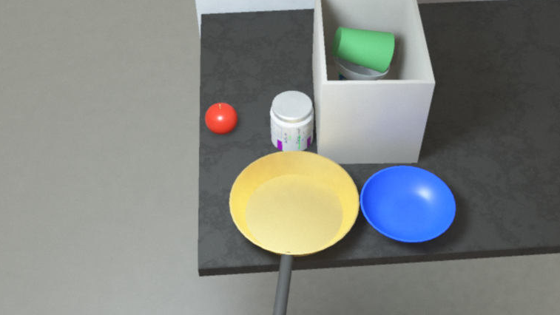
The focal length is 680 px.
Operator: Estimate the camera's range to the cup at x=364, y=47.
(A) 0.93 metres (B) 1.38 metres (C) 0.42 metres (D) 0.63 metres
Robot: (B)
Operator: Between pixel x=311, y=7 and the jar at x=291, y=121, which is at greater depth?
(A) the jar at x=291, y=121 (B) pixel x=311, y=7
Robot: (B)
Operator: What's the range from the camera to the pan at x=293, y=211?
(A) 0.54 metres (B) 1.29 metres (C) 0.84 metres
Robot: (B)
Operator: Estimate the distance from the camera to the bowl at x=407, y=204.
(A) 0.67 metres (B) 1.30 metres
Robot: (B)
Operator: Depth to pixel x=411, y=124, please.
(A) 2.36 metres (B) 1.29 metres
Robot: (B)
